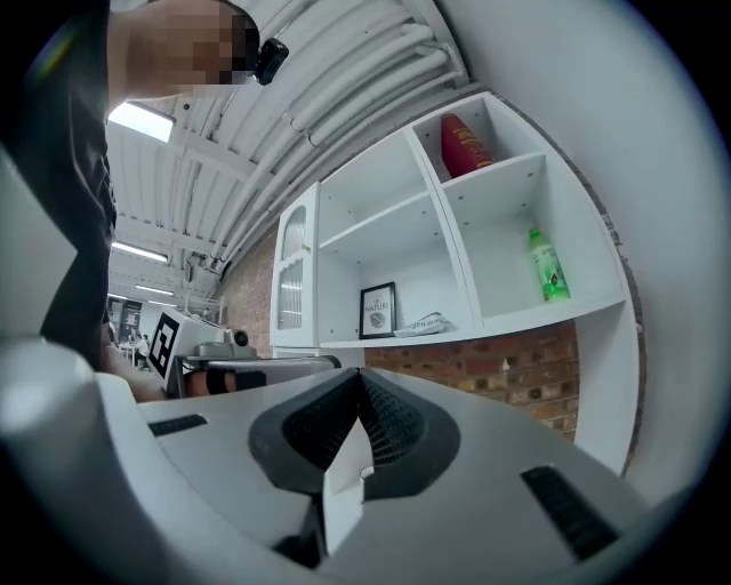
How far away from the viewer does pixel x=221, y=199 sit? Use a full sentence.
Pixel x=221, y=199 is at a depth of 1.658 metres.
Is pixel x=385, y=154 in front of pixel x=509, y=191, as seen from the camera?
no
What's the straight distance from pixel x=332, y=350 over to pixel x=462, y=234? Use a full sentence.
distance from pixel x=332, y=350 to pixel x=462, y=234 is roughly 0.554 metres
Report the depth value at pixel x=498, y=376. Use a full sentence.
Seen from the camera, pixel x=498, y=376 lies at a depth of 0.422 metres.
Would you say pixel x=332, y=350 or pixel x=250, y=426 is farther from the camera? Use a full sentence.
Of pixel x=332, y=350 and pixel x=250, y=426, the more distant from the viewpoint is pixel x=332, y=350.
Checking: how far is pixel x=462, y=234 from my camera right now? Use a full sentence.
Seen from the camera, pixel x=462, y=234 lies at a depth of 0.503 metres.
